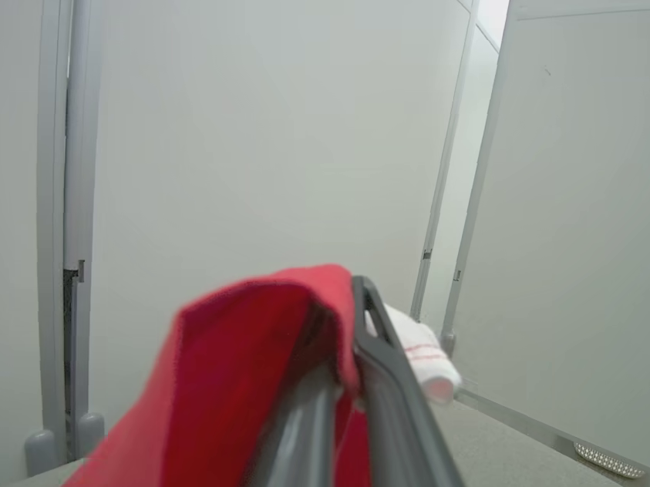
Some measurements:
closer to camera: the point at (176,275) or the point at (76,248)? the point at (76,248)
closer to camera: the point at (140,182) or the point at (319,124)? the point at (140,182)
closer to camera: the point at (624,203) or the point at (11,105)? the point at (11,105)
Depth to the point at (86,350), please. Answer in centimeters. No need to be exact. 61 centimeters
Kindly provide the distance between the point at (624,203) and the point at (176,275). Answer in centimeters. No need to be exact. 92 centimeters
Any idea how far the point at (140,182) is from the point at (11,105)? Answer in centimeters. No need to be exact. 18 centimeters
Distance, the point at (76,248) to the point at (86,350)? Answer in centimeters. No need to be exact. 17 centimeters
